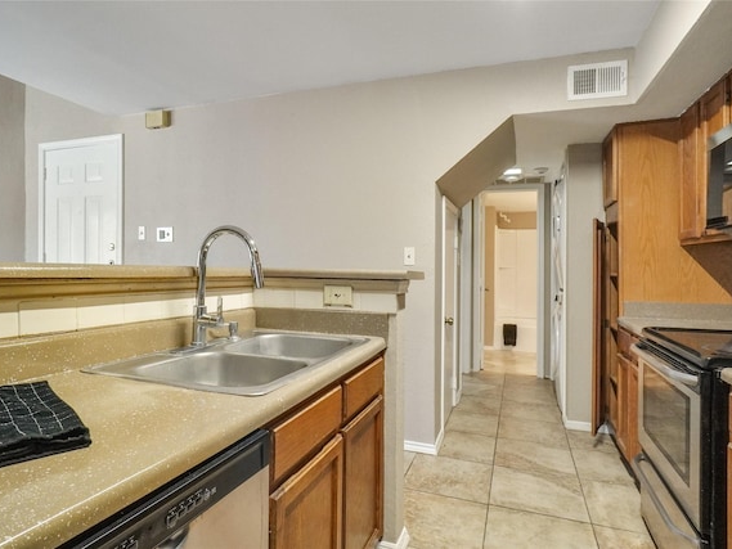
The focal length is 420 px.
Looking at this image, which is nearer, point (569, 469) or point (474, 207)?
point (569, 469)

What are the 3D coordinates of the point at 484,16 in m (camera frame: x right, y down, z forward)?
(0.59, -1.28, 2.12)

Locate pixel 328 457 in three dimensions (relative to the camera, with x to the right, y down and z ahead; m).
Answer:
(-0.10, 0.50, 1.15)

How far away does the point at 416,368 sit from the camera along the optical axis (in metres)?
2.72

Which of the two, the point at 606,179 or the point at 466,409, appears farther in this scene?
the point at 466,409

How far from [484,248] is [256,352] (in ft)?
13.4

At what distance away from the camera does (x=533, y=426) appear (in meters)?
3.16

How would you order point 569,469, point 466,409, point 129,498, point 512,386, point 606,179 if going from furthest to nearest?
1. point 512,386
2. point 466,409
3. point 606,179
4. point 569,469
5. point 129,498

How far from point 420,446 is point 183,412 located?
2178 mm

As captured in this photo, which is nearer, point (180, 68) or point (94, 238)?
point (180, 68)

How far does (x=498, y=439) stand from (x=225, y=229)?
243 cm

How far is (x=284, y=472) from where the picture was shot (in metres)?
0.94

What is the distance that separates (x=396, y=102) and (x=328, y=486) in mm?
2376

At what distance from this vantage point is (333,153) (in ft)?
9.57

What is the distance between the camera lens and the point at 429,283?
269 cm

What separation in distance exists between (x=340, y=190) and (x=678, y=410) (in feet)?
7.06

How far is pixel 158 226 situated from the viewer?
3.40m

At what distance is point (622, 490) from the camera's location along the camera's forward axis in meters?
2.27

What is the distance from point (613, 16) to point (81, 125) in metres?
3.96

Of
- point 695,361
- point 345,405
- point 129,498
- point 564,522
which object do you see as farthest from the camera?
point 564,522

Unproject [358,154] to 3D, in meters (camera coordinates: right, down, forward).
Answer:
(-0.06, -0.81, 2.86)

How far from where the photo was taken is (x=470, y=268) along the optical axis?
458 cm

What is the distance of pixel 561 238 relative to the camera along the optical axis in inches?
140
